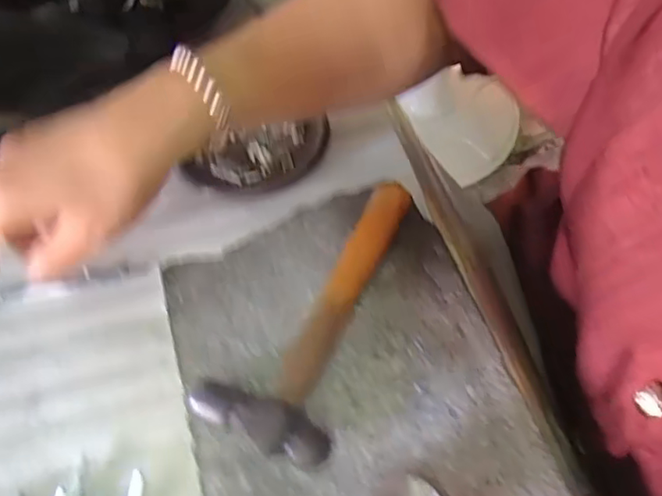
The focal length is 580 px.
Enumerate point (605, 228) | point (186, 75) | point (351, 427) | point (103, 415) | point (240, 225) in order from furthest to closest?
1. point (240, 225)
2. point (103, 415)
3. point (186, 75)
4. point (351, 427)
5. point (605, 228)

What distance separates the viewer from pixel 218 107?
0.285 metres

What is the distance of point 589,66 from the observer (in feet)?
1.021

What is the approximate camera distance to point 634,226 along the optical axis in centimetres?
22.3

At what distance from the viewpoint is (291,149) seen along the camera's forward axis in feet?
1.348

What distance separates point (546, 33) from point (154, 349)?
0.916ft

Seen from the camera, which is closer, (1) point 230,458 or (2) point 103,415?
(1) point 230,458

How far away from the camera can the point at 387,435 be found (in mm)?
260

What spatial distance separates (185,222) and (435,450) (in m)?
0.225

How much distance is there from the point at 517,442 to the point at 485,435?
0.015 meters

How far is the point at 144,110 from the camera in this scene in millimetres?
278

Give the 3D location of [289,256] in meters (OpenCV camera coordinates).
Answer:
(-0.022, 0.005, 0.308)

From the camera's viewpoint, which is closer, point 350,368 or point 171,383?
point 350,368

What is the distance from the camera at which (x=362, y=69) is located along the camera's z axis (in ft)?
1.083

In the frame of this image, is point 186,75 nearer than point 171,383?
Yes

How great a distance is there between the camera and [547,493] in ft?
0.809

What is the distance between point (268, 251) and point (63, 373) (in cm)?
14.5

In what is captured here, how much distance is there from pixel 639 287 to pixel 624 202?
0.033m

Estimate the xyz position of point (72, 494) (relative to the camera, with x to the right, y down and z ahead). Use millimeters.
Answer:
(-133, 127, 298)

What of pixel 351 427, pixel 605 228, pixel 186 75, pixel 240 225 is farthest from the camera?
pixel 240 225

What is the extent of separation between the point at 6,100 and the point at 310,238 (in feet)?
1.130

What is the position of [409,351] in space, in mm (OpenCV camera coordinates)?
(38, 50, 282)

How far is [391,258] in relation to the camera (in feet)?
1.007
